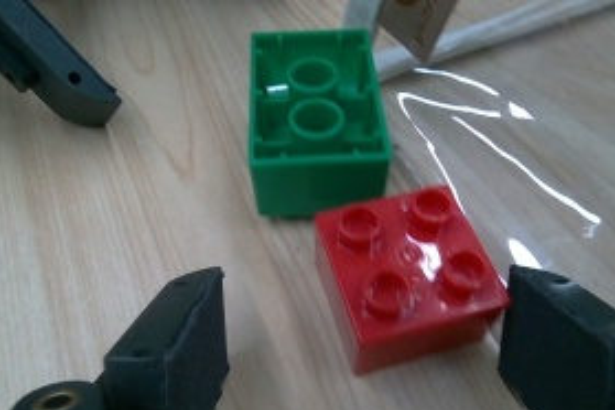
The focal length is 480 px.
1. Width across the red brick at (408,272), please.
2.9 centimeters
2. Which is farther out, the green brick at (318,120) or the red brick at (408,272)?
The green brick
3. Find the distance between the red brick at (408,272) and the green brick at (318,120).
4.5 centimeters
